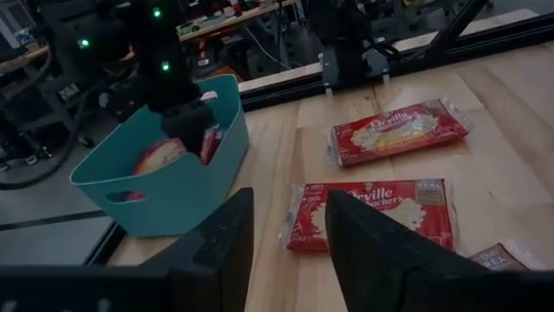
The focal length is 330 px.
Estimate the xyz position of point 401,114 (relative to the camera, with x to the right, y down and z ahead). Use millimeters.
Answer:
(181, -61, 490)

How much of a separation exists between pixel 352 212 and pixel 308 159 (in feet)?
1.346

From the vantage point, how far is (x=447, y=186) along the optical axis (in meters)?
0.370

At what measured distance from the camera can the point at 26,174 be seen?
3236mm

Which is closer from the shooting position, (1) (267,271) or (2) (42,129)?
(1) (267,271)

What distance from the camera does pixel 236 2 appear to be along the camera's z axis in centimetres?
292.6

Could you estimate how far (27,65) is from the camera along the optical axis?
10.192ft

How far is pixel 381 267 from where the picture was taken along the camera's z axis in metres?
0.070

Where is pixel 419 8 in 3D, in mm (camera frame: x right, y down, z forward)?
(1273, -1324, 2979)

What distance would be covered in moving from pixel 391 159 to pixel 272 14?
2931 millimetres

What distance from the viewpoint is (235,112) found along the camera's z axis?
581 mm

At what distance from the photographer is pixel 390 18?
2.947 m

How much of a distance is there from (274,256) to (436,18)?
3.168 meters

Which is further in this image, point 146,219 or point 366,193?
point 146,219

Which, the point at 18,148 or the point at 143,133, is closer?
the point at 143,133

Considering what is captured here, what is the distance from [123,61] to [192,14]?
3136 millimetres

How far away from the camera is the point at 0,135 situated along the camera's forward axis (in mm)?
3361

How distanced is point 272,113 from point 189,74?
0.279 metres

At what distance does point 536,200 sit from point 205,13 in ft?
10.768

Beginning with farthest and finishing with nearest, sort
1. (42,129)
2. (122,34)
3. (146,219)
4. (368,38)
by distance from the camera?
(42,129) → (368,38) → (146,219) → (122,34)

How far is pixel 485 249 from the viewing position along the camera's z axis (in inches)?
11.42

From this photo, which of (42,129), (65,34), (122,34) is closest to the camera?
(65,34)

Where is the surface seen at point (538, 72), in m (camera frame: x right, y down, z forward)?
(0.385, -0.124, 0.497)
